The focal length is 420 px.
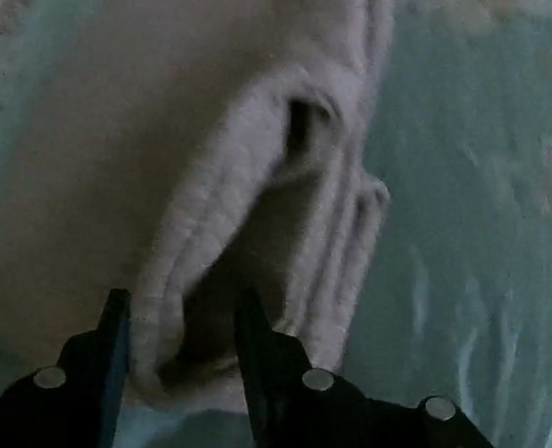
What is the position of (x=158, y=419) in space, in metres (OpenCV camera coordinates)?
(-0.045, 0.083, 0.156)

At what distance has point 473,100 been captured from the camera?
17.8 cm

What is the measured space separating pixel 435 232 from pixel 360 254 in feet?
0.102

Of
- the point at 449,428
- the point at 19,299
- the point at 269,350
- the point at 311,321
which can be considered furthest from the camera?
the point at 19,299

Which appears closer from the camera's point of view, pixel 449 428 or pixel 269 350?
pixel 449 428

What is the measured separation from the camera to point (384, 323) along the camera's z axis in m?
0.143

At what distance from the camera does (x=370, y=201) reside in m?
0.162

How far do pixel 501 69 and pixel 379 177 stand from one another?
9.0cm

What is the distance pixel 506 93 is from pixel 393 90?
0.061 m

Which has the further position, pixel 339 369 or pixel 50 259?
pixel 50 259

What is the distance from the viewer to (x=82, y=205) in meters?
0.199

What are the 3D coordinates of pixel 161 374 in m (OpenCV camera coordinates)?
(-0.033, 0.046, 0.116)

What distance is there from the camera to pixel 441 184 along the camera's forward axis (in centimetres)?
16.3

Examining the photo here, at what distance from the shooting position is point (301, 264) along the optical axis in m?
0.126

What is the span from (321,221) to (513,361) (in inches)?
3.12

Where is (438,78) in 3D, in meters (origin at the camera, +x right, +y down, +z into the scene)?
(0.087, -0.072, 0.195)

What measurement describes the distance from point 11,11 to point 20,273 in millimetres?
594

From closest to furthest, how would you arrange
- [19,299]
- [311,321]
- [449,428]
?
[449,428] → [311,321] → [19,299]

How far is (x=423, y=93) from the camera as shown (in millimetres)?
194

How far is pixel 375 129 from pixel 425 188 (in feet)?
0.151

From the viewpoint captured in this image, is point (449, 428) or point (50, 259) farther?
point (50, 259)

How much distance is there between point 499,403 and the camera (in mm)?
106

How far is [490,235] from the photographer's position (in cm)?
14.0
